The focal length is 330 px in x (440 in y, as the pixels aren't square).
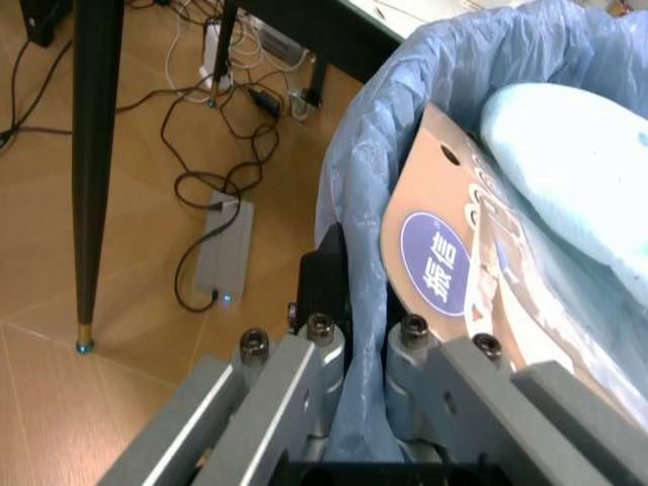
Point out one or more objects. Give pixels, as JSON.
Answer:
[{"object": "cardboard carton", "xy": [456, 263]}]

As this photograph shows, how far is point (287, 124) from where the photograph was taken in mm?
1340

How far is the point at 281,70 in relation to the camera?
4.826 feet

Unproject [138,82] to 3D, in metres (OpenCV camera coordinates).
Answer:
(-0.633, -0.423, 1.122)

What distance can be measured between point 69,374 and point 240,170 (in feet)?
2.134

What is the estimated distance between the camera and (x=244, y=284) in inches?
37.90

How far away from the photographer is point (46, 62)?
3.313ft

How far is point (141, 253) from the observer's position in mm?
878

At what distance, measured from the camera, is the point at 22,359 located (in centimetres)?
68.8

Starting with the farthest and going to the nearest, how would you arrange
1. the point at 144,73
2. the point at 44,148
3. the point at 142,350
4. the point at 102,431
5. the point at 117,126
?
the point at 144,73, the point at 117,126, the point at 44,148, the point at 142,350, the point at 102,431

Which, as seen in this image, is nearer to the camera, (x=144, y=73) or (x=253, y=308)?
(x=253, y=308)

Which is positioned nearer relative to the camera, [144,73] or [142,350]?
[142,350]

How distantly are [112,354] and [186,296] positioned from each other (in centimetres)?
19.5

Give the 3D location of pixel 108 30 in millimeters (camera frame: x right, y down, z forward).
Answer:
(-235, -178, 359)

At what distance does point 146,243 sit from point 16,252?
0.890 feet

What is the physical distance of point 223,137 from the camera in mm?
1171

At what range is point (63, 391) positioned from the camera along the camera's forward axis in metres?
0.690

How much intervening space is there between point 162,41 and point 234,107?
0.340 metres
